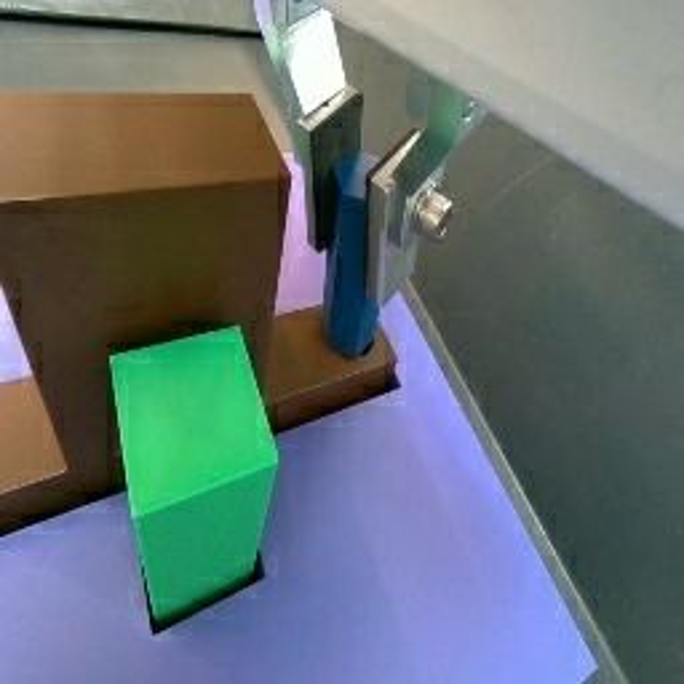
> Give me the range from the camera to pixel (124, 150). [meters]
~0.083 m
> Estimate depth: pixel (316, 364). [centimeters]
~16.2 cm
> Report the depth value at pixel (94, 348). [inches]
~3.7 in
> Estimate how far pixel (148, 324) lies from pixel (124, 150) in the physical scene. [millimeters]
~29 mm
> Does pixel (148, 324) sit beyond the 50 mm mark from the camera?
Yes
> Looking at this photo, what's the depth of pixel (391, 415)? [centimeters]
~17.2 cm
